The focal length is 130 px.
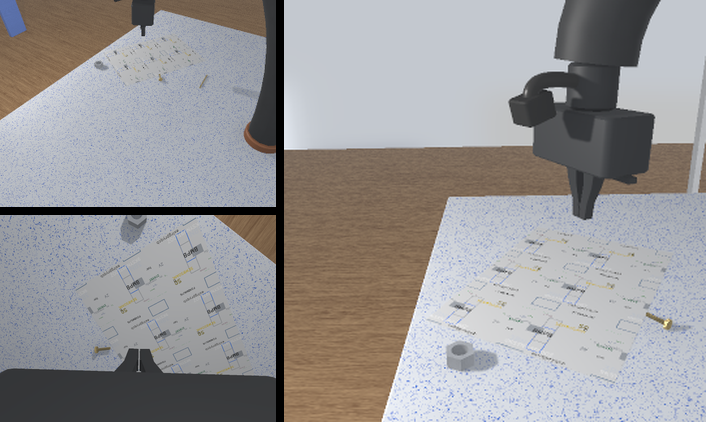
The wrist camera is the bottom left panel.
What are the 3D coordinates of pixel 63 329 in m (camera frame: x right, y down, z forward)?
(-0.132, 0.019, 0.233)

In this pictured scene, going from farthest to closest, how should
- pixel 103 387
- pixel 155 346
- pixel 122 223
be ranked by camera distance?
pixel 155 346, pixel 122 223, pixel 103 387

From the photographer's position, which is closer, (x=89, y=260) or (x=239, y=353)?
(x=89, y=260)

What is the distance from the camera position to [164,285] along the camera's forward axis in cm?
21.0

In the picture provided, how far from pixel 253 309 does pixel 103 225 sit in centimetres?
27.1

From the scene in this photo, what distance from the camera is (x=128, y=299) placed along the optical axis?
21.7 cm

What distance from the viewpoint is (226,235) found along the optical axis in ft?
0.62

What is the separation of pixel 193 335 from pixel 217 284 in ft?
0.30

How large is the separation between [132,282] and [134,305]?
3.7 centimetres

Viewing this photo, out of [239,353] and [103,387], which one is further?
[239,353]

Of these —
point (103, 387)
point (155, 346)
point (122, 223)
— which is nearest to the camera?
point (103, 387)

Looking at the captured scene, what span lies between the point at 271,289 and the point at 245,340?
92mm

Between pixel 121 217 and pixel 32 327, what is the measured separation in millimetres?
235

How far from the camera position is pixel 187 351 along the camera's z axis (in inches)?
9.43

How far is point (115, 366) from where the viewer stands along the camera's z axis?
0.824 ft

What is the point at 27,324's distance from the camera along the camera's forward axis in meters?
0.23

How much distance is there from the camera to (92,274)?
0.21 metres

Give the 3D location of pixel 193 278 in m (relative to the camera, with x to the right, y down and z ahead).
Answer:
(0.087, -0.063, 0.206)

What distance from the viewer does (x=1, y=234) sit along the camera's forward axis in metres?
0.20

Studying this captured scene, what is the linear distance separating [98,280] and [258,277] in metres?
0.25

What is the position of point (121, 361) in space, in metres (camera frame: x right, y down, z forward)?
(-0.031, 0.080, 0.248)

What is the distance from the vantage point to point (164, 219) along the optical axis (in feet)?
0.61
